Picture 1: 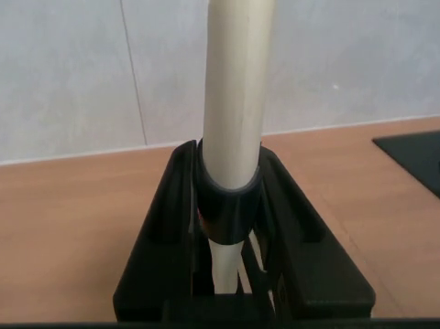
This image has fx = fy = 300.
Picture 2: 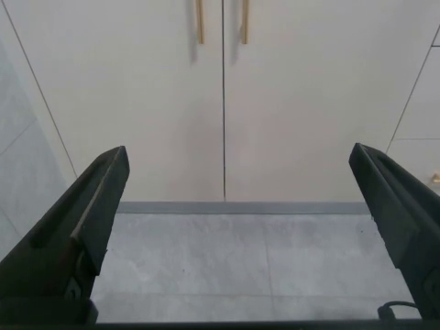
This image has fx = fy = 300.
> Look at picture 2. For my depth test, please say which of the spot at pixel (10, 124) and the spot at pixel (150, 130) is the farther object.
the spot at pixel (150, 130)
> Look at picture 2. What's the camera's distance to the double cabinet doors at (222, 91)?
65.4 cm
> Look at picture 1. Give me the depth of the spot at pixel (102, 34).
51.9 cm
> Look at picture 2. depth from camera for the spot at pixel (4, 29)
55.9 cm
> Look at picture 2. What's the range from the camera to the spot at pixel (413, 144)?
75.2 cm
